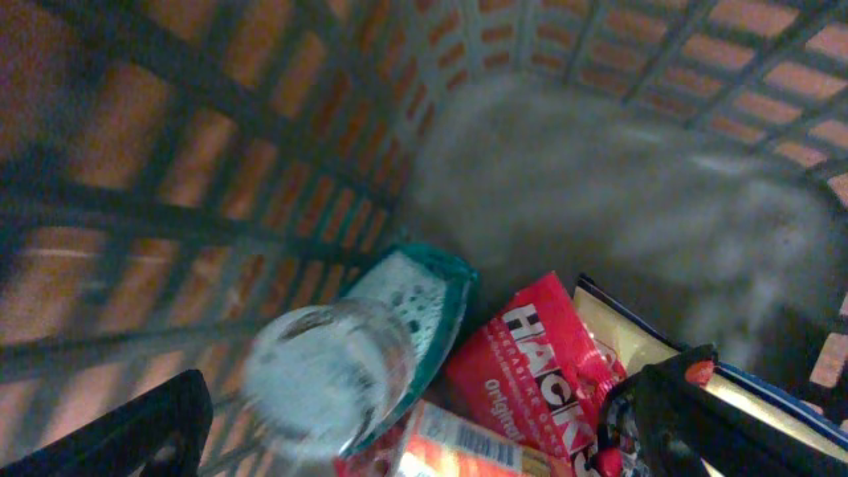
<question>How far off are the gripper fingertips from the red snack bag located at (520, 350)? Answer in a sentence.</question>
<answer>I estimate 5.9 inches.</answer>
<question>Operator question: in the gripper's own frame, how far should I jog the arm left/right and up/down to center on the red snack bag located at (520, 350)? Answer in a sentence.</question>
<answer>Shift 2.0 inches to the right and 3.3 inches down.</answer>
